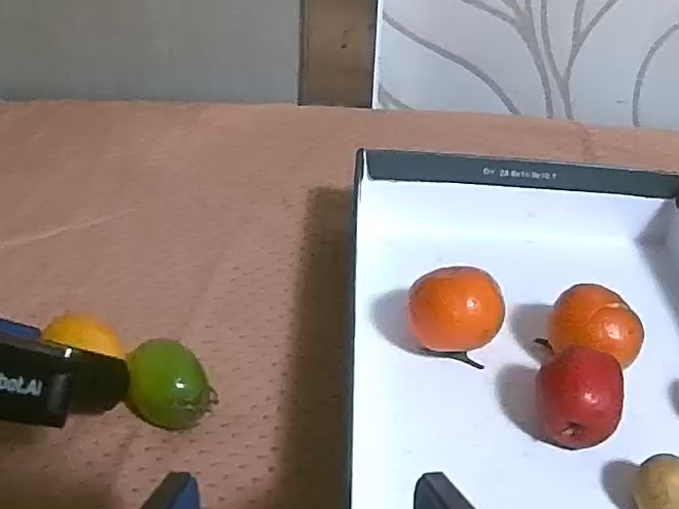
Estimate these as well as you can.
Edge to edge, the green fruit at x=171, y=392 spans 1.4 inches.
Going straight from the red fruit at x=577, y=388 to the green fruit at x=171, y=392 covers 5.6 inches.
